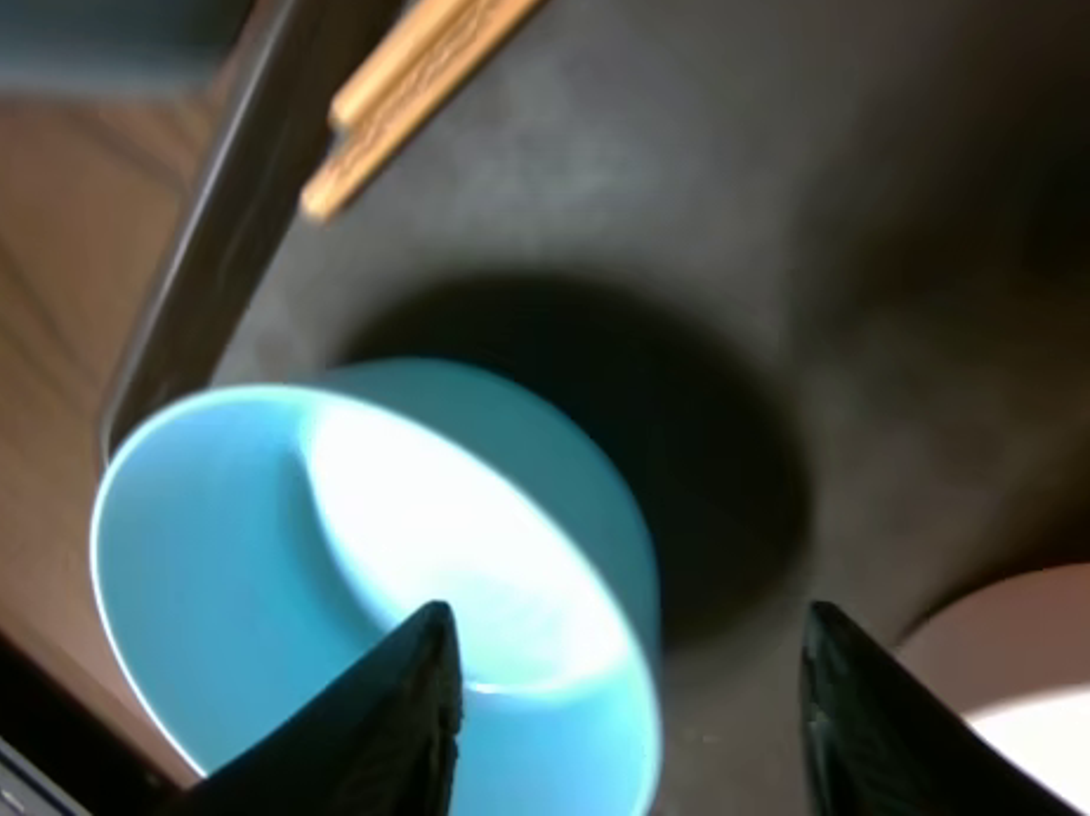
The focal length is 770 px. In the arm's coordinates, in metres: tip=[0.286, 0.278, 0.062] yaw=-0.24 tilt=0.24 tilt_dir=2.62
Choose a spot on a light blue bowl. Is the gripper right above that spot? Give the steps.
Light blue bowl: at (331, 501)
Spot straight below the gripper: (701, 441)
Error right in the picture ≈ -0.091 m
Error up in the picture ≈ -0.027 m
Picture right, in the arm's axes = (cos(yaw), sin(yaw)) = (cos(-0.24), sin(-0.24)) = (0.971, -0.238)
Picture up, in the arm's axes = (-sin(yaw), cos(yaw)) = (0.238, 0.971)
Move = error right × picture right + error up × picture up = -0.091 × (0.971, -0.238) + (-0.027) × (0.238, 0.971) = (-0.095, -0.005) m
New position = tip + move = (0.286, 0.278) + (-0.095, -0.005) = (0.191, 0.273) m
Distance to move = √((-0.095)² + (-0.005)²) = 0.095 m
Lined up (within 0.02 m)? 0.095 ≥ 0.02, so no
